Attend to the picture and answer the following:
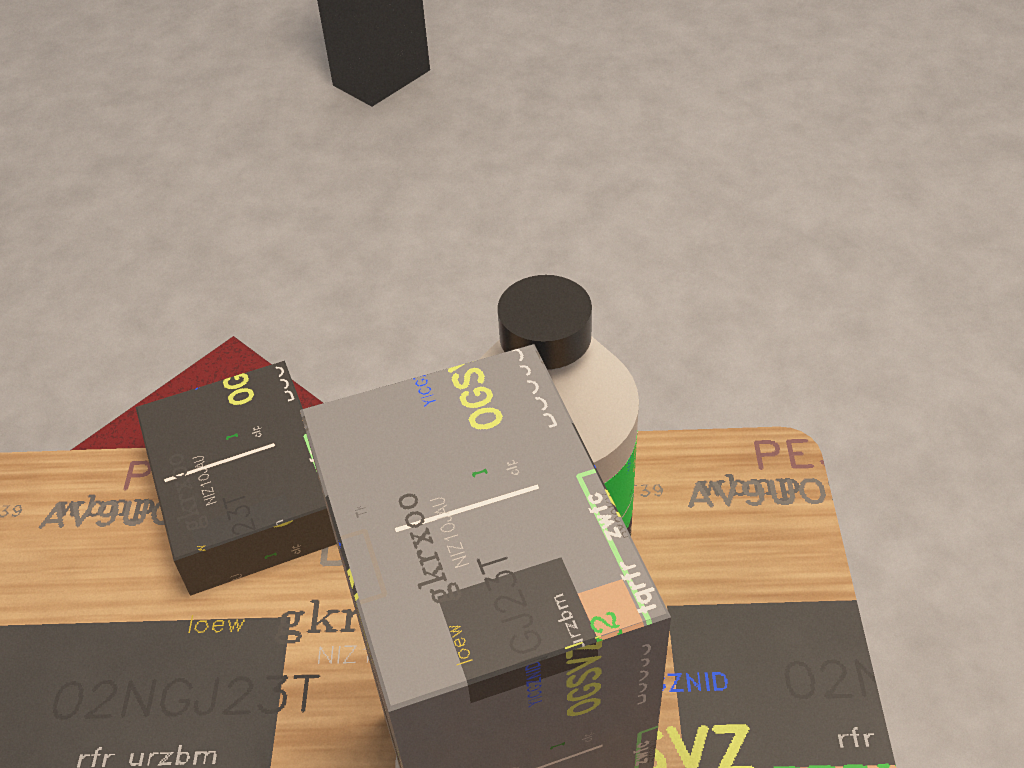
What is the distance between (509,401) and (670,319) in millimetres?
1296

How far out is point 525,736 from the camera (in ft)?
0.907

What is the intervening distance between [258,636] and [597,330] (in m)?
1.141

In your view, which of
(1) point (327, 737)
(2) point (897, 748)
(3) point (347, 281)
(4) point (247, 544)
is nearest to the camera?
(1) point (327, 737)

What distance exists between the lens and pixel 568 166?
5.925 ft

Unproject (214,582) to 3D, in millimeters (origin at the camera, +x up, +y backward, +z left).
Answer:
(-81, -473, 122)

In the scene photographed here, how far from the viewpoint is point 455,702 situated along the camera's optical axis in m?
0.252

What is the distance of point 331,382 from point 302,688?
109.8cm

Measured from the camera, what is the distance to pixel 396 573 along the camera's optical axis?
0.267m

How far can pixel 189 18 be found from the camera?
214.6 cm

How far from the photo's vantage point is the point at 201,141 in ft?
6.201

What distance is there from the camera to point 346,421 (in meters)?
0.299

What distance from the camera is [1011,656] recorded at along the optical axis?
1223 millimetres

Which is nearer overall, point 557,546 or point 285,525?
point 557,546

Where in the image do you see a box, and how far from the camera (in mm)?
(491,572), 266 mm

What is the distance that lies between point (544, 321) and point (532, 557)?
0.111 m

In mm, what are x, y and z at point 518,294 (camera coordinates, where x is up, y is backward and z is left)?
(29, -371, -2)

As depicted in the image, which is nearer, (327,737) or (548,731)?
(548,731)
